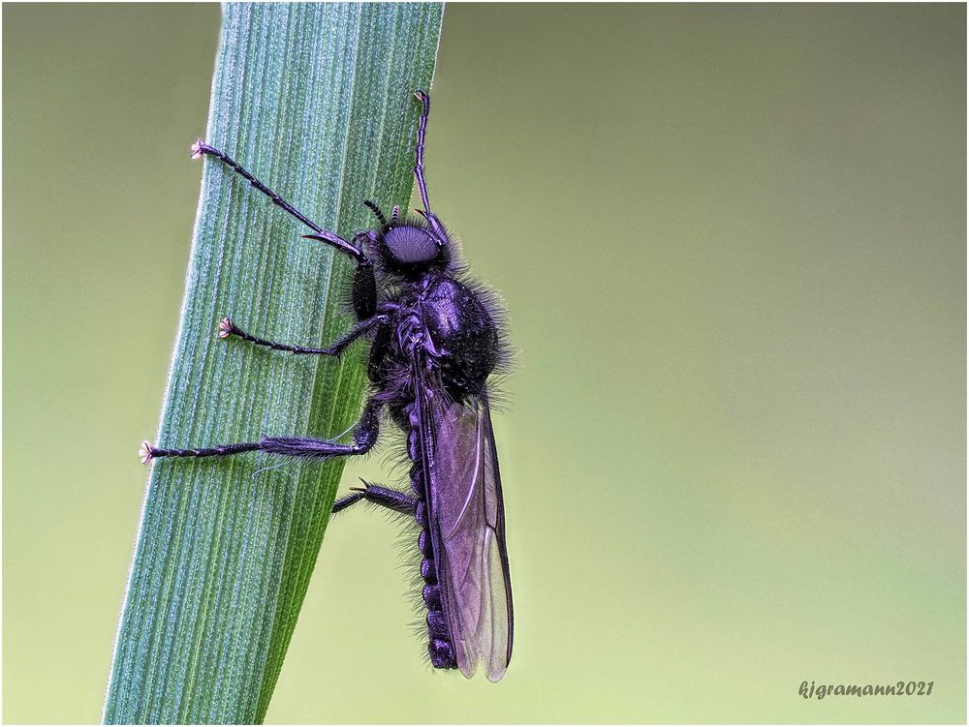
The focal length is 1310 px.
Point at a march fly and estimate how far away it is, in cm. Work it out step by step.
Position in the image: (425, 406)
Endpoints: (416, 96), (488, 677)
Span in the image = √((488 - 416)² + (677 - 96)²) = 585 px
Physical span ≈ 1.3 cm
Distance from the camera = focal length × physical span / span in the image = 1310 × 1.3 / 585 = 2.9 cm
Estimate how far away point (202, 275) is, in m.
0.024
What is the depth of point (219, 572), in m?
0.024
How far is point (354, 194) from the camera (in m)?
0.026
